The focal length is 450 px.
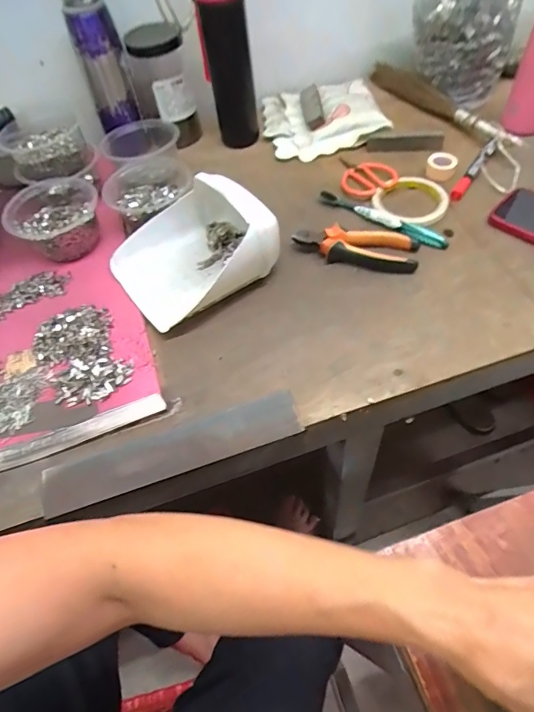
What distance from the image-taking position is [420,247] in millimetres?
551

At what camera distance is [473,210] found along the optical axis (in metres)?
0.585

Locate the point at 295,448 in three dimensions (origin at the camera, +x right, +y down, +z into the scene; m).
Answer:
(0.030, 0.095, 0.464)

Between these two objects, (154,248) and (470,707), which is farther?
(154,248)

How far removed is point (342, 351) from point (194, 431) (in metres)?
0.177

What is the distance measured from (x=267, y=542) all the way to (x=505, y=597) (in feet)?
0.442

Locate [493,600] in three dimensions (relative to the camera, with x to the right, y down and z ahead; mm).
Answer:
(122, 132, 242)

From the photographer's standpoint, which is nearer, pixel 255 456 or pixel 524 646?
pixel 524 646

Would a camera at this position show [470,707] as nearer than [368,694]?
Yes

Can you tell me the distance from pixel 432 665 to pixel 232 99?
74.5 cm

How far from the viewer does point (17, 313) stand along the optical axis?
542 mm

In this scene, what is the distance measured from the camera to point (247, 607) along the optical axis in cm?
26.8

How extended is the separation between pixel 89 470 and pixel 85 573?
173 millimetres

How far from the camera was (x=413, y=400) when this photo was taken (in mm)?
473

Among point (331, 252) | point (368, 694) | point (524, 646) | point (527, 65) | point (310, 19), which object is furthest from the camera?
point (368, 694)

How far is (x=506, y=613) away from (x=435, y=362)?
0.266 meters

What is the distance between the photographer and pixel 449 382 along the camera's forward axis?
1.521 ft

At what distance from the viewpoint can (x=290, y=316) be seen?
0.519 metres

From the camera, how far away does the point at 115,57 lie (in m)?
0.636

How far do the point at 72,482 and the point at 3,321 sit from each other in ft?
0.771

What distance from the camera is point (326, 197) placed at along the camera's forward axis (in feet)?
2.063

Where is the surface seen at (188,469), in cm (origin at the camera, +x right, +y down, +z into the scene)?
(-7.3, 10.6, 42.0)

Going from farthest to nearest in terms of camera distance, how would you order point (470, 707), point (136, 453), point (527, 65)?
point (527, 65) > point (136, 453) > point (470, 707)
